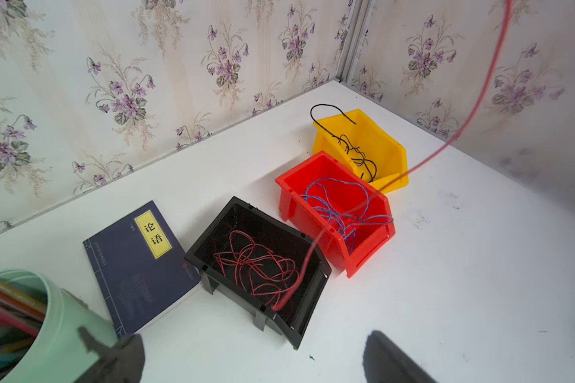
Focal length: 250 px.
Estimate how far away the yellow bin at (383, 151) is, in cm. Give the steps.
Real size ≈ 19.3 cm
Edges: (317, 121), (406, 170)
Size in the image = √((406 - 317)² + (170 - 121)²) = 102 px
Depth = focal length · real size / size in the image = 250 · 19.3 / 102 = 47.3 cm
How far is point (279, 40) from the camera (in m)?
0.625
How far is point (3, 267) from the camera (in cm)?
40.5
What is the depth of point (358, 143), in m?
0.568
